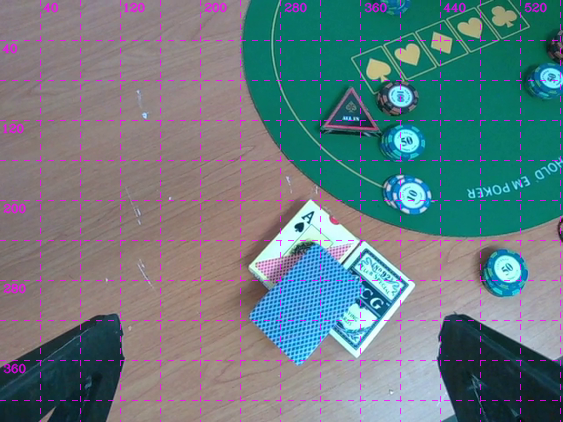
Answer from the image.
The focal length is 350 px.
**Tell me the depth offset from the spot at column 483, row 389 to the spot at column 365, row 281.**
9.8 inches.

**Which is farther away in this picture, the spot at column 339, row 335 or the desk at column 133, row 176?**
The desk at column 133, row 176.

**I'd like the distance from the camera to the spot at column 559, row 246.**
14.0 inches.

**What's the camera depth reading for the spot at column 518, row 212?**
14.3 inches.

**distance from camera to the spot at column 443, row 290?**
13.6 inches.

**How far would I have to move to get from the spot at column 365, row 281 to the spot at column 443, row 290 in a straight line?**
3.4 inches.

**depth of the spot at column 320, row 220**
13.5 inches.

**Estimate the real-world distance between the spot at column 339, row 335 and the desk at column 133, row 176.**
10.7 inches.

